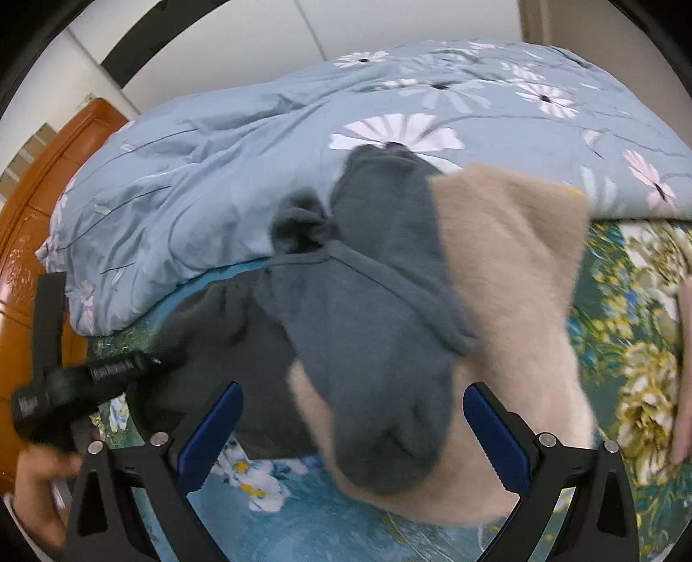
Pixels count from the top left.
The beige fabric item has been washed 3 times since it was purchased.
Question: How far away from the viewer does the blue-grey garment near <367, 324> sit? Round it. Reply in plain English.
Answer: 15 centimetres from the camera.

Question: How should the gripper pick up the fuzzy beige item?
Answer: It should pinch a fold of the fabric gently and lift it slowly so that it does not snag or drag the other items.

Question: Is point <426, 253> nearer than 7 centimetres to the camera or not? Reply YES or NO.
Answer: NO

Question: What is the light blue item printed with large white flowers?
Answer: A quilt or duvet

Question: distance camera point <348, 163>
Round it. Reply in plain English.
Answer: Somewhere near 21 centimetres.

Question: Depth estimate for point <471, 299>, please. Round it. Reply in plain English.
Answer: It's roughly 17 centimetres from the lens.

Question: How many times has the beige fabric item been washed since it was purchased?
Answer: 3 times

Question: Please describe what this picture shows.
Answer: A gripper is positioned over a bed on which dark, blue-grey and beige fabric items lie in a pile in front of a light blue floral quilt.

